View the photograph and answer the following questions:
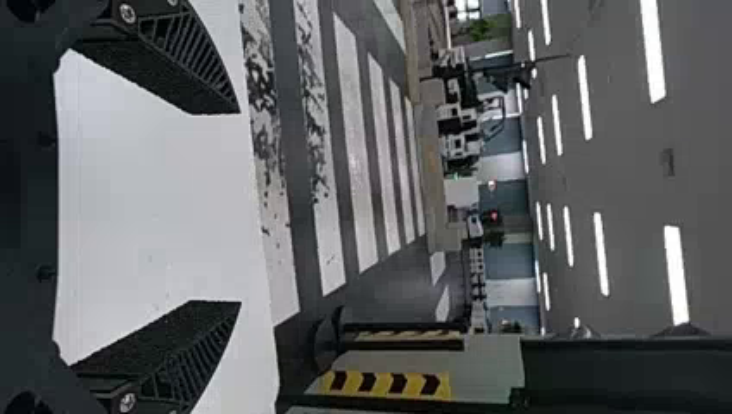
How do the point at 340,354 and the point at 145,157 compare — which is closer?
the point at 145,157

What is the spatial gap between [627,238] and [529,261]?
9552 mm

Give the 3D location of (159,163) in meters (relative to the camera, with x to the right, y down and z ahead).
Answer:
(-0.243, -0.049, 0.428)

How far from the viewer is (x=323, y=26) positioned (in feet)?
9.630

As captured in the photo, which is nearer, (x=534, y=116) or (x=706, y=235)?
(x=706, y=235)

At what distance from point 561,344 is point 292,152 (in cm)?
170.9

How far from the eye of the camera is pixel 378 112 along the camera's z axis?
4.280 metres

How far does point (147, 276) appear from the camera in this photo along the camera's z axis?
15.73 inches

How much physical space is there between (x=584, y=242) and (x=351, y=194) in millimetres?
5338

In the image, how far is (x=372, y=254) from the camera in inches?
140.66

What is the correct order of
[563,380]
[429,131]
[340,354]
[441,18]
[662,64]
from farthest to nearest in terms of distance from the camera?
[441,18], [429,131], [662,64], [340,354], [563,380]

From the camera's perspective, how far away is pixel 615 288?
5192 millimetres

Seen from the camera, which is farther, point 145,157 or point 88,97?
point 145,157

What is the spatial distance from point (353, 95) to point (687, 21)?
270.7 cm

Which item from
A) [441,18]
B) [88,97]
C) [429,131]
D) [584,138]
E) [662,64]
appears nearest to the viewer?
[88,97]

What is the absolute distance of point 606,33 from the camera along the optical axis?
4603mm

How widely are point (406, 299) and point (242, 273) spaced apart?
4297mm

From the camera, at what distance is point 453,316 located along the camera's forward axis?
9112 mm

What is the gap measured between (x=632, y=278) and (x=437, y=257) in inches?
138.56

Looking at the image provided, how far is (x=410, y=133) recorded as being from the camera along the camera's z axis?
5925 mm

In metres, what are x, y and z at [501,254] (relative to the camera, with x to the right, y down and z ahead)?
(4.815, 1.825, 13.920)

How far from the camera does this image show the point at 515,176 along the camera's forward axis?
13.775 metres

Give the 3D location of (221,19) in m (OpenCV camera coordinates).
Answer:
(-0.226, -0.280, 0.561)
